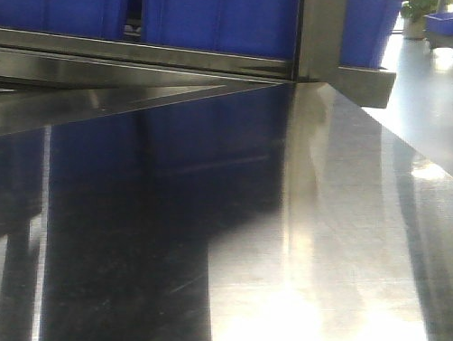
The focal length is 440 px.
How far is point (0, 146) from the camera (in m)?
0.865
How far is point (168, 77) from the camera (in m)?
0.745
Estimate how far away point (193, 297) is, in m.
0.275
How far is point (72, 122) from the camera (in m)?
0.786
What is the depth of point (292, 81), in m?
0.779
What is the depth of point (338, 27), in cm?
71.1
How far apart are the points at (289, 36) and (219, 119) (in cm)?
19.3
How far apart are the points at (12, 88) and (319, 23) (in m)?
0.535
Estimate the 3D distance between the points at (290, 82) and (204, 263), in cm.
54.8
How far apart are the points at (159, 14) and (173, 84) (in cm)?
13.0
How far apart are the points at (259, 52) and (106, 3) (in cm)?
28.3
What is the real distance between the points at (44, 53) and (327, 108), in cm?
48.4
